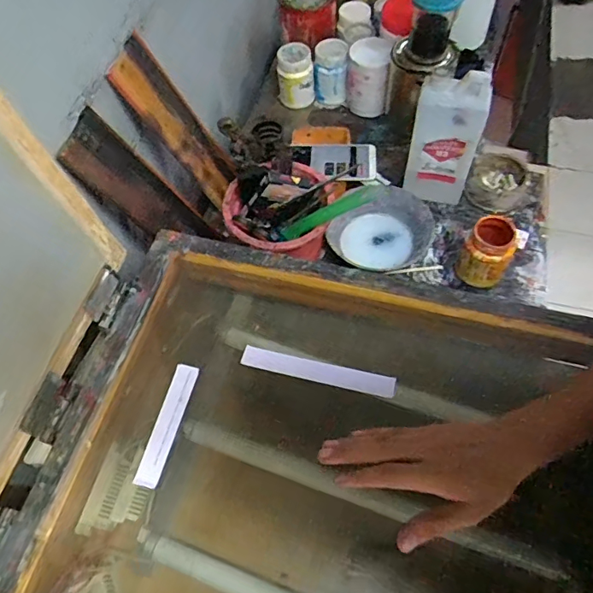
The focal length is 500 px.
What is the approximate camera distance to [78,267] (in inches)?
20.20

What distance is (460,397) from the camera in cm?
65.7

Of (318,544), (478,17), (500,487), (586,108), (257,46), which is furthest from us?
(586,108)

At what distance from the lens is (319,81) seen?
3.085 feet

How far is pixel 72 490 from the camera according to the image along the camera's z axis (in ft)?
1.60

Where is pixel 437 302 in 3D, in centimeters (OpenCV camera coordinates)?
(16.1, 0.7, 56.7)

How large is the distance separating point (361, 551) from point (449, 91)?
1.956ft

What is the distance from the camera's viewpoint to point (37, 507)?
0.48 metres

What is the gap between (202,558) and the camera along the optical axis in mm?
528

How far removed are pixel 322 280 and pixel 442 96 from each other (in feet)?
1.03

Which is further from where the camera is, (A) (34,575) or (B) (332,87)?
(B) (332,87)

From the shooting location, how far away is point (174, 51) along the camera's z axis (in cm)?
108.0

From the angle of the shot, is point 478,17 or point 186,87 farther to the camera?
point 186,87

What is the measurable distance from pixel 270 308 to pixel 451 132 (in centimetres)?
35.8

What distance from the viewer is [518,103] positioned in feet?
7.80

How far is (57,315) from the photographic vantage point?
0.50 metres

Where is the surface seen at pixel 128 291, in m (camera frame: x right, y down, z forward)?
(-0.201, -0.006, 0.594)

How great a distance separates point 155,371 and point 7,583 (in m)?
0.28

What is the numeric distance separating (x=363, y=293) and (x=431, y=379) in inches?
6.84

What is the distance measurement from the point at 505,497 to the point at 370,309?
0.26 meters

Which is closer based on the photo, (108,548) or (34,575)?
(34,575)

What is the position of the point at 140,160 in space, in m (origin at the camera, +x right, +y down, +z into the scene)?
(-0.215, -0.188, 0.682)

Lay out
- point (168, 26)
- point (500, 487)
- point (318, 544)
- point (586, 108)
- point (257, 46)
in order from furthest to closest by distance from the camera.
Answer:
point (586, 108) > point (257, 46) > point (168, 26) > point (318, 544) > point (500, 487)
